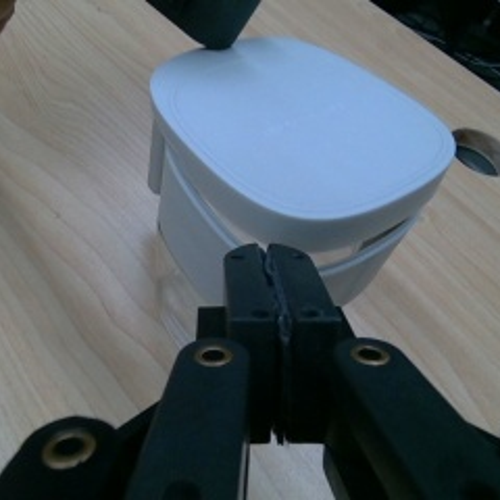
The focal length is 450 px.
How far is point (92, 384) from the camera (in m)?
0.194
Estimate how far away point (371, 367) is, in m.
0.066
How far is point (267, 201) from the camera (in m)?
0.117
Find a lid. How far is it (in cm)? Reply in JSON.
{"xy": [311, 153], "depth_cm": 13.0}
